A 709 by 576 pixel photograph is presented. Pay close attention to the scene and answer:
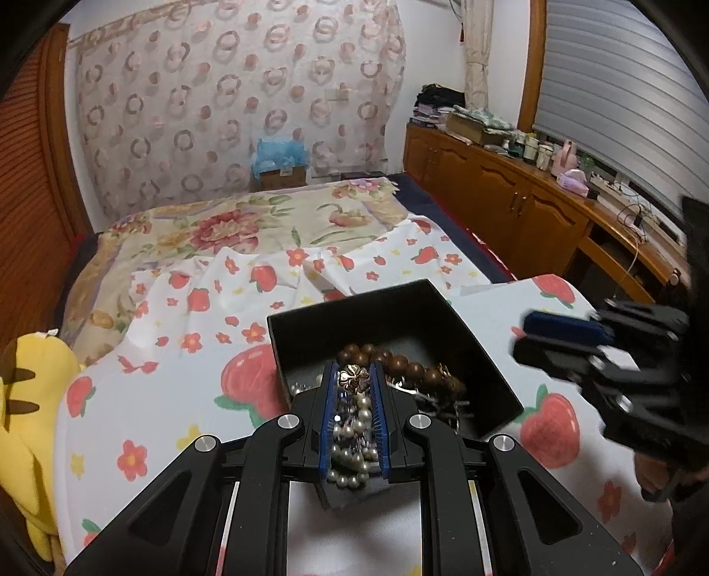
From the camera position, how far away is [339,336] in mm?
210

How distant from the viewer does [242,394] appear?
193 mm

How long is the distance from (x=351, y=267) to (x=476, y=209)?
1134 millimetres

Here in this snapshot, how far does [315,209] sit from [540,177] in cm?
110.7

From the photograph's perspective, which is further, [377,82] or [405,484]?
[377,82]

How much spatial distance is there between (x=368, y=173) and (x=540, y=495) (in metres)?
2.06

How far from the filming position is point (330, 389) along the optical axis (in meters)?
0.10

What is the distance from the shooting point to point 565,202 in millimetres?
894

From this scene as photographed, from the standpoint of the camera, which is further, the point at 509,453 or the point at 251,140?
the point at 251,140

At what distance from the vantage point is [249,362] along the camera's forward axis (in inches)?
8.41

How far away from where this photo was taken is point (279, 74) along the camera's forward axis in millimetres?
1250

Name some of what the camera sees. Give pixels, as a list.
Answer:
- gold flower charm (353, 380)
- pearl strand (355, 438)

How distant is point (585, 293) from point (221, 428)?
1.77 metres

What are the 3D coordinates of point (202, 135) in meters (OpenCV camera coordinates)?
(-0.979, -1.071, 1.321)

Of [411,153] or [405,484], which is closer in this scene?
[405,484]

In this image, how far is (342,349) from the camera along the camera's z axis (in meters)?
0.22

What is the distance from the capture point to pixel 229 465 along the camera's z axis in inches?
2.48

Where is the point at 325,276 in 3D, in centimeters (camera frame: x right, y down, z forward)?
(-6.4, -5.6, 61.0)
